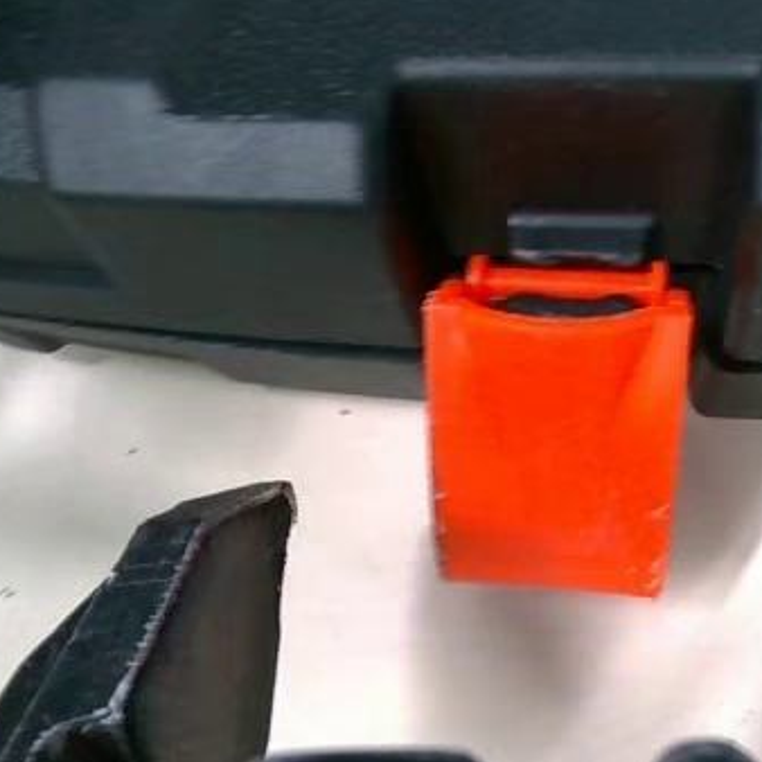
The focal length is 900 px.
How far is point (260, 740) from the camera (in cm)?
8.6
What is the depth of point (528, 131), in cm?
8.7
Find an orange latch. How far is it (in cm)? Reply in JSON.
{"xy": [555, 364], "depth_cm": 9.2}
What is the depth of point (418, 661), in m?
0.128
